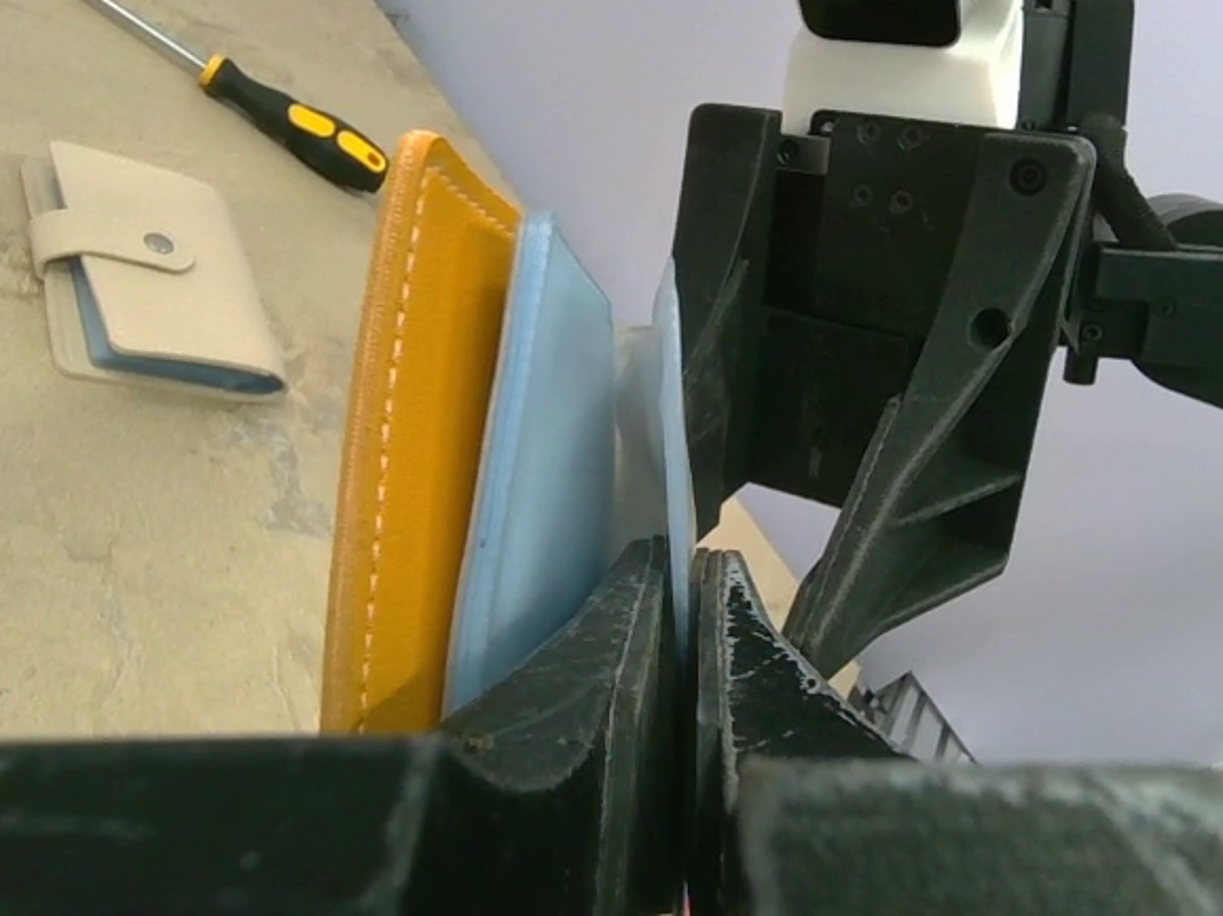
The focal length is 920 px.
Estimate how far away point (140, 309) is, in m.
0.322
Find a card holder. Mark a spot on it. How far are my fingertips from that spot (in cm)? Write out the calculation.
Where the fingertips would meet: at (690, 563), depth ≈ 14.8 cm
Card holder: at (153, 307), depth ≈ 32.7 cm
Ahead = object depth − fingertip depth = 32.7 − 14.8 = 17.9 cm
Right of the fingertips ≈ -20.3 cm
Down from the fingertips ≈ -6.2 cm
Total distance = √(ahead² + right² + down²) = √(17.9² + (-20.3)² + (-6.2)²) = 27.8 cm
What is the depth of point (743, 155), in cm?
21.8
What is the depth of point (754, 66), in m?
0.672
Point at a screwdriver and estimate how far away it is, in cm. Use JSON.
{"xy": [309, 132], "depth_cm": 48.4}
